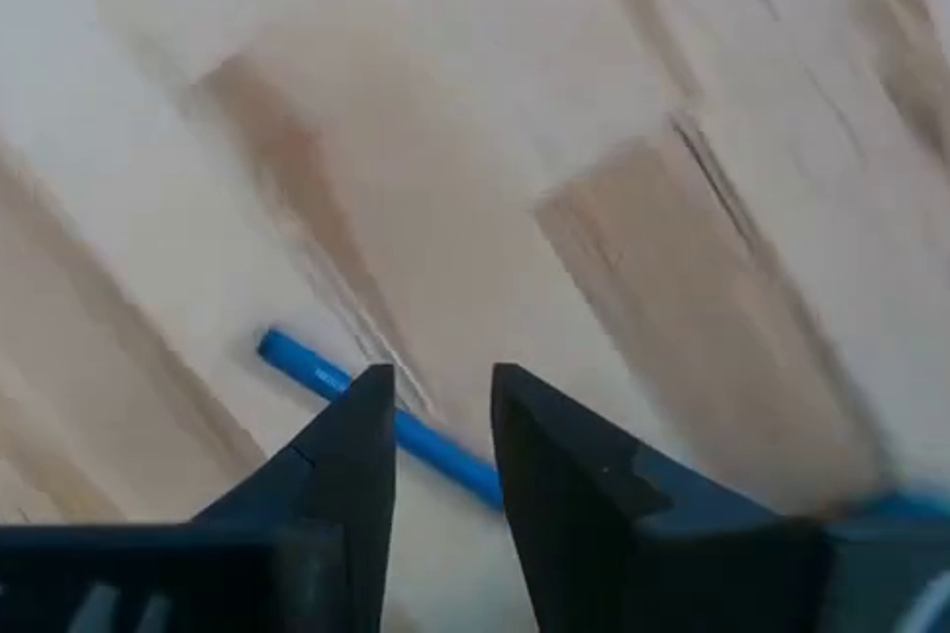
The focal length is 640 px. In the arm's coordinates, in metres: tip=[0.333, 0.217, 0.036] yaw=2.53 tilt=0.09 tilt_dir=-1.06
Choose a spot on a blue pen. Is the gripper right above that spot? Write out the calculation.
Blue pen: pixel (281, 349)
Spot straight below the gripper: (449, 305)
Error right in the image: about -0.040 m
Error up in the image: about -0.012 m
Image right, in the arm's axes = (cos(yaw), sin(yaw)) = (cos(2.53), sin(2.53)) = (-0.819, 0.574)
Image up, in the arm's axes = (-sin(yaw), cos(yaw)) = (-0.574, -0.819)
Move = error right * image right + error up * image up = -0.040 * (-0.819, 0.574) + (-0.012) * (-0.574, -0.819) = (0.040, -0.013) m
Goal = tip + move = (0.333, 0.217) + (0.040, -0.013) = (0.373, 0.204) m
Length of the move = sqrt(0.040^2 + (-0.013)^2) = 0.042 m
Lined up (within 0.02 m)? 0.042 >= 0.02, so no
